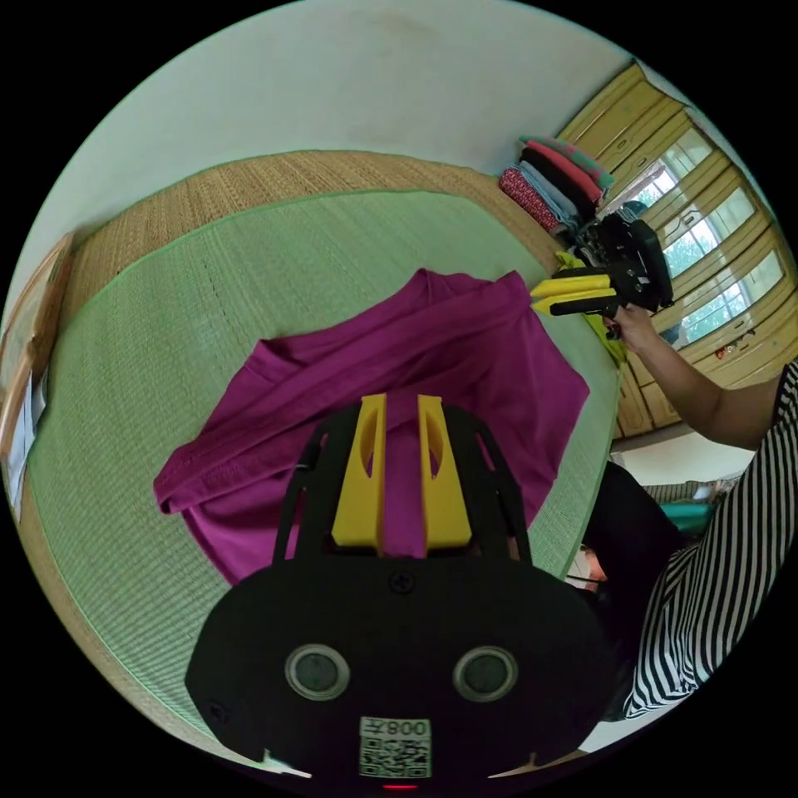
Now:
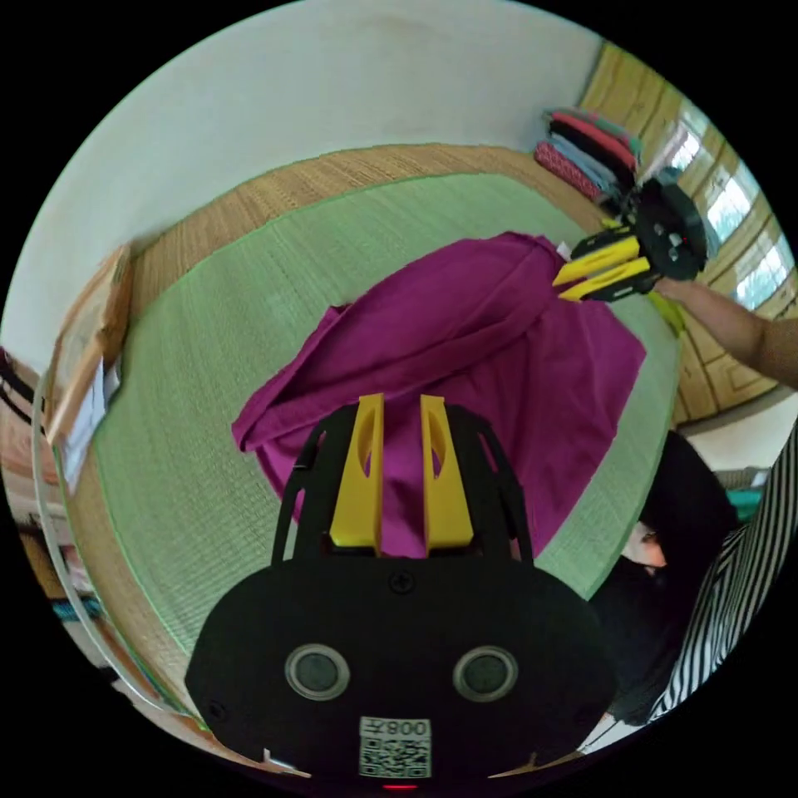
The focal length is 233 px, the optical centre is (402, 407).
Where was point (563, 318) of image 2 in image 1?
[510, 359]
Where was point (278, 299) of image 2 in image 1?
[204, 322]
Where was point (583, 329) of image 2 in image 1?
[530, 370]
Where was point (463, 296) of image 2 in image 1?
[410, 333]
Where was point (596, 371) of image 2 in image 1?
[540, 414]
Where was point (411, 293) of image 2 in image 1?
[353, 326]
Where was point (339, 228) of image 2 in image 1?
[283, 239]
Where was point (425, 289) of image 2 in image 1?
[369, 323]
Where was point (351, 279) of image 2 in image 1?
[288, 304]
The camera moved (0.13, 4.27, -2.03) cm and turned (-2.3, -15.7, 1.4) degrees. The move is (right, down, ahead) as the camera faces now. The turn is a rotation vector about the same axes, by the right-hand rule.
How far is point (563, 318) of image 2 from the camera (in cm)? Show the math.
Same point in image 1: (510, 359)
Lens distortion: too large to triangulate
Depth ≈ 27.8 cm
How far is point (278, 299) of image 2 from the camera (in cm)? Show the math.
Same point in image 1: (204, 322)
Lens distortion: too large to triangulate
Depth ≈ 25.8 cm
